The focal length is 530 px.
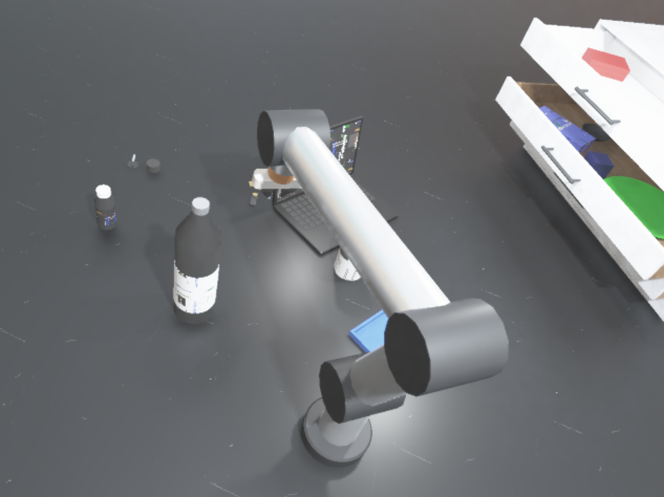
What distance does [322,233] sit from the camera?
4.559 feet

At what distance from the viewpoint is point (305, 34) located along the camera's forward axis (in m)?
2.186

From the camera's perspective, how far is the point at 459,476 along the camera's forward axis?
103.1 cm

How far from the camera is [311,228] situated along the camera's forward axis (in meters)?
1.393

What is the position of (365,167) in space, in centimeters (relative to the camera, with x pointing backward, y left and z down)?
(-165.2, -10.2, -25.0)

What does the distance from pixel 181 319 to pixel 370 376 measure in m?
0.514

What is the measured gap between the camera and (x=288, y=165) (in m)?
0.952

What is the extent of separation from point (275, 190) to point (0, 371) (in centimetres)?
74.7

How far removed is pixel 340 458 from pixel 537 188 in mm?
1203

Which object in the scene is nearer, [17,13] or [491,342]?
[491,342]

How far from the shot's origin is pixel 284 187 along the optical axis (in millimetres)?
1131

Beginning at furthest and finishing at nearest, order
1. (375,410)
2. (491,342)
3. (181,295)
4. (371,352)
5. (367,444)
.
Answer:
(181,295), (367,444), (375,410), (371,352), (491,342)

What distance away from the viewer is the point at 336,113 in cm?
182.4

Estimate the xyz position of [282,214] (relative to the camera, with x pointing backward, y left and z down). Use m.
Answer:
(-1.405, 0.132, -0.091)

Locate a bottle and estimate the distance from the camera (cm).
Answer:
[196,264], 98.6 cm

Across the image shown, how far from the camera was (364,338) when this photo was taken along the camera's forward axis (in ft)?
3.938

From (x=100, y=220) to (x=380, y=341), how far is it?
710mm
